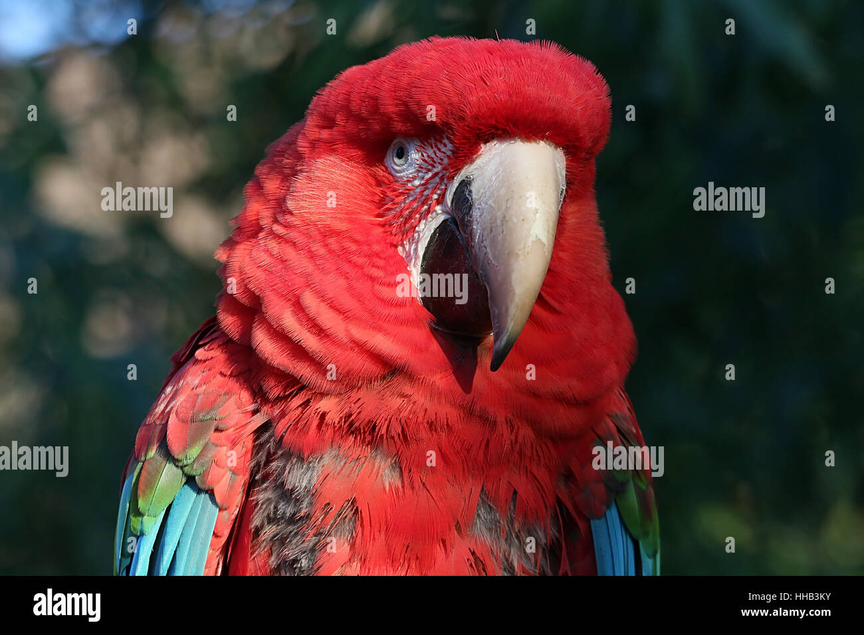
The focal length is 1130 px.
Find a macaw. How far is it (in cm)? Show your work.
Location: (408, 345)
Edges: (287, 574), (559, 46)
Span in pixels = sqrt((559 - 287)^2 + (574 - 46)^2) = 594 px
Actual span ≈ 19.0 cm
Depth = focal length * actual span / span in pixels = 1130 * 19.0 / 594 = 36.1 cm
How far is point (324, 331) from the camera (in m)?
0.35
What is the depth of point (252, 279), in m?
0.36
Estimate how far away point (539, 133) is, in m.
0.35
